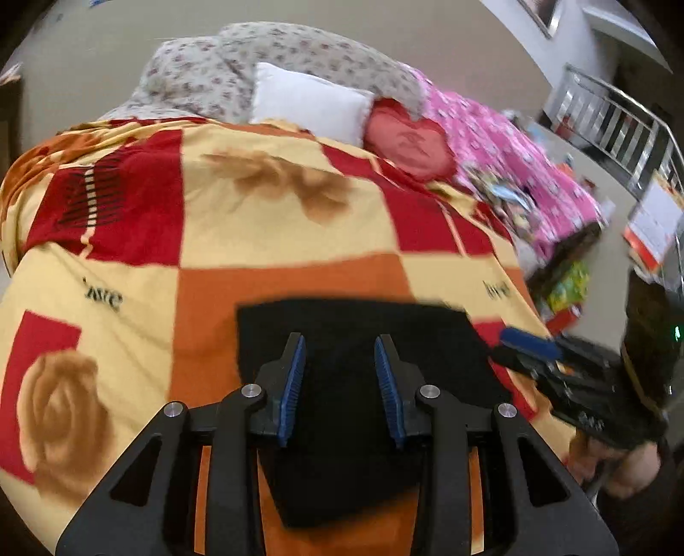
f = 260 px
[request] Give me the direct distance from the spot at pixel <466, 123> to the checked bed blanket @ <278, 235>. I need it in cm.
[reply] 131 cm
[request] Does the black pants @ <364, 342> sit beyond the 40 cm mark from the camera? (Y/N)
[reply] N
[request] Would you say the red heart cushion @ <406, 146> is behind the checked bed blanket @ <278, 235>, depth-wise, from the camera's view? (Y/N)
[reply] Y
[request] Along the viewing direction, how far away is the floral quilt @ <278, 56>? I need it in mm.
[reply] 619 mm
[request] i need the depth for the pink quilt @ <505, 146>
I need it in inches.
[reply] 36 in
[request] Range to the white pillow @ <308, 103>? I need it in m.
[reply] 0.66 m
